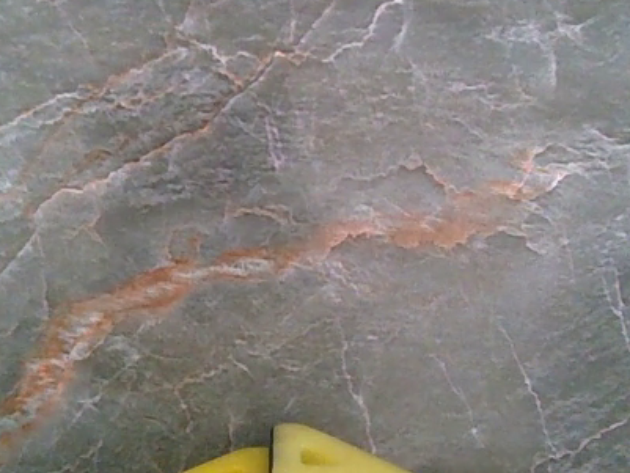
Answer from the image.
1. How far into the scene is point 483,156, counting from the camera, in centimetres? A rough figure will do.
About 10 cm.
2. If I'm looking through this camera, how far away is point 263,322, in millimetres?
About 92 mm.
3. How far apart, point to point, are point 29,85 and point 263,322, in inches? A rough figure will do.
About 2 in.
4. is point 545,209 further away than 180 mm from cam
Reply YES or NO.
NO.
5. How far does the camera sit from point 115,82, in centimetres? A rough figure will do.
About 8 cm.
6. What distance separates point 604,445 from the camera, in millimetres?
About 107 mm.
